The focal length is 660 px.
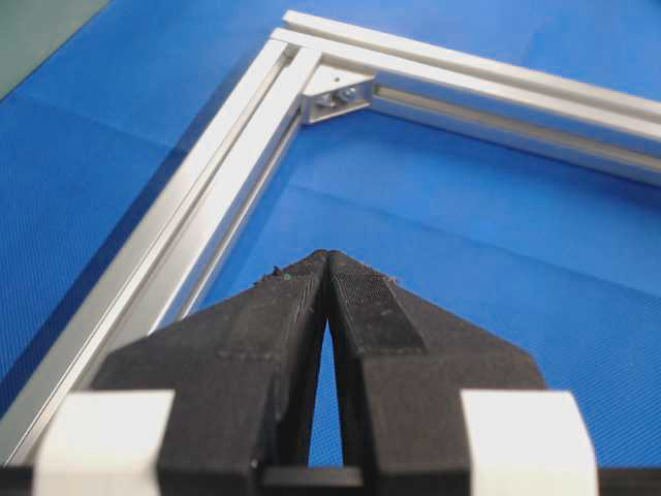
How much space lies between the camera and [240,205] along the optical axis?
11.38 inches

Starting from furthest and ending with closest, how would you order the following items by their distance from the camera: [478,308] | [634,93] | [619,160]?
[634,93]
[619,160]
[478,308]

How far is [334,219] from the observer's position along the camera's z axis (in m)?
0.301

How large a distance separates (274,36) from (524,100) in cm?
13.3

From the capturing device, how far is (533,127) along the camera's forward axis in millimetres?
334

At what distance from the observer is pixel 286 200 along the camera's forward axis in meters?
0.307

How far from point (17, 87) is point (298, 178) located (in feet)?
0.547

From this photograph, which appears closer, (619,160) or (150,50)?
(619,160)

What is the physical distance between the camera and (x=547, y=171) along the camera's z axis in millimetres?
332

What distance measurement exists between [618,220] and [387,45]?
14.4 cm

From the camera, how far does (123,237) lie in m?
0.290

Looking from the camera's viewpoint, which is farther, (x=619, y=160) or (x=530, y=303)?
(x=619, y=160)

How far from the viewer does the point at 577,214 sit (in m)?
0.313

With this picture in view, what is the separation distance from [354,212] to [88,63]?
18.2 centimetres

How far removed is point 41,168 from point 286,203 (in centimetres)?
11.9

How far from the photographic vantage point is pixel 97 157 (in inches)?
12.63

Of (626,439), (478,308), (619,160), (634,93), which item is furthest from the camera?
(634,93)

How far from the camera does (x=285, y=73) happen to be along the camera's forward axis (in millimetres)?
332

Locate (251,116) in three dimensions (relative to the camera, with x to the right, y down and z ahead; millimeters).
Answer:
(-32, -61, 316)

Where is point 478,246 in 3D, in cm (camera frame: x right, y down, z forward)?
(7.2, 0.1, 29.5)

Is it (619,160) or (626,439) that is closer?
(626,439)

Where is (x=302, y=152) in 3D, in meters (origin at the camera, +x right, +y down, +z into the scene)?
(-0.008, -0.046, 0.330)
